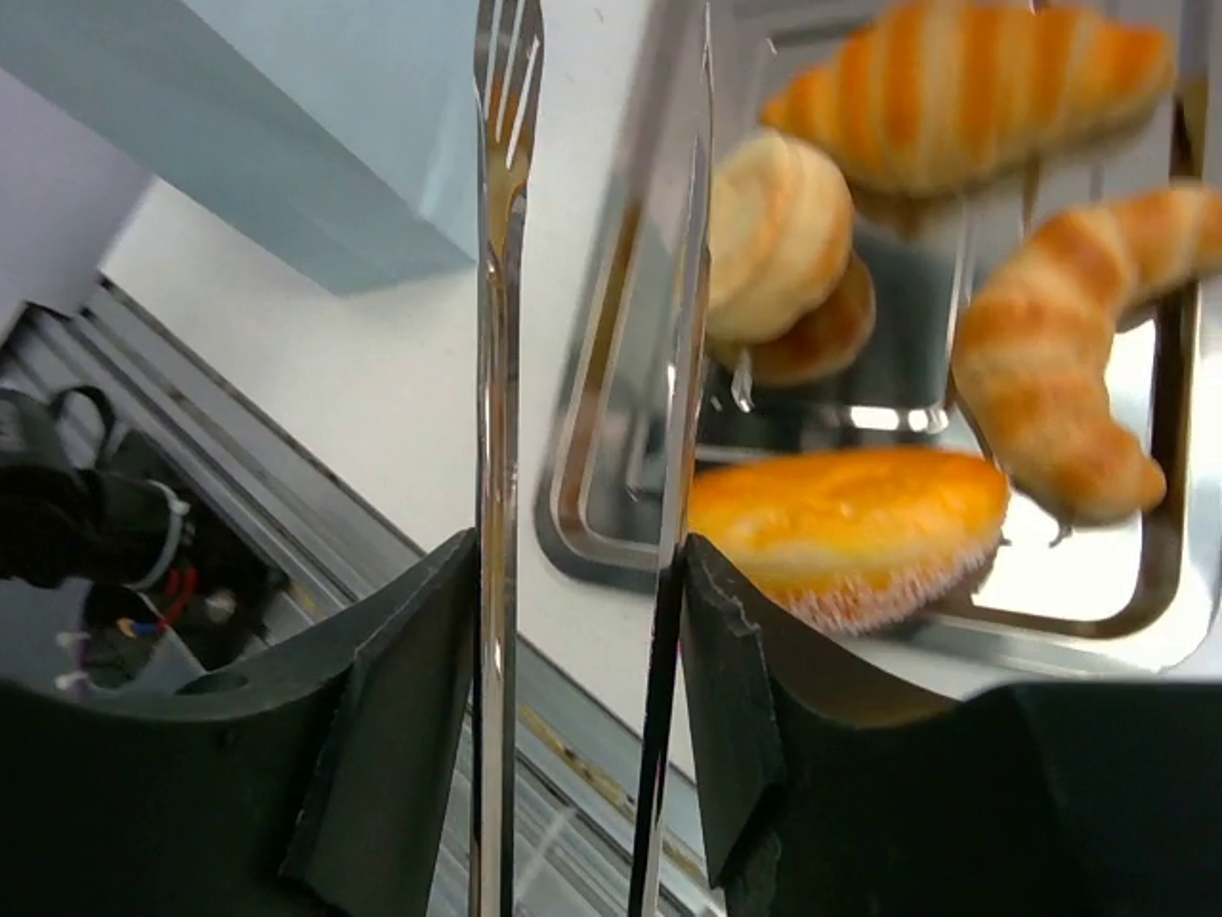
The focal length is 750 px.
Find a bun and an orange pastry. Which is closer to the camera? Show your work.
Bun: pixel (783, 205), depth ≈ 27.6 cm
Orange pastry: pixel (854, 535), depth ≈ 24.0 cm
Comparison: 24.0 < 27.6
Closer: orange pastry
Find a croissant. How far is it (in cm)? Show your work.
Pixel: (1033, 339)
Endpoints: (1038, 498), (1113, 203)
Size in pixels = √((1113 − 1038)² + (498 − 203)²) = 304 px
Actual size ≈ 10.4 cm
Distance from the camera = focal length × actual size / size in pixels = 750 × 10.4 / 304 = 25.7 cm
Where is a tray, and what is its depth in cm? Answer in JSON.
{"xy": [1114, 600], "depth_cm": 25.4}
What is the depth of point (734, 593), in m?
0.110
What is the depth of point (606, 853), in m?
0.311
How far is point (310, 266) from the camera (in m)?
0.434
